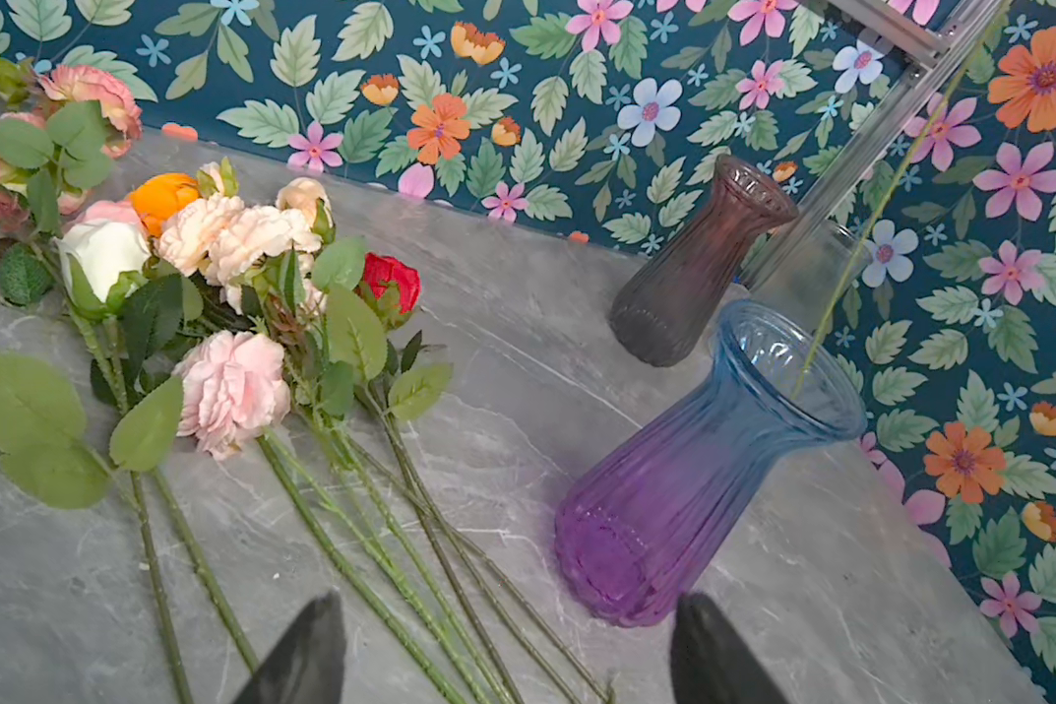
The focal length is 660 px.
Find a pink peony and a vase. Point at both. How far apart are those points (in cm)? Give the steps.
Pink peony: at (233, 366), depth ≈ 40.4 cm
Vase: at (647, 518), depth ≈ 43.1 cm
Difference across the image ≈ 27.6 cm
Depth difference = 43.1 − 40.4 = 2.7 cm
Straight-line distance = √(difference across the image² + depth difference²) = √(27.6² + 2.7²) = 27.7 cm
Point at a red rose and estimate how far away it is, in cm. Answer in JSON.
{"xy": [385, 272], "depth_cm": 56.1}
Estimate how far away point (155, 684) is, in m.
0.322
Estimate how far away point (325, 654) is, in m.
0.079
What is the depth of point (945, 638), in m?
0.642
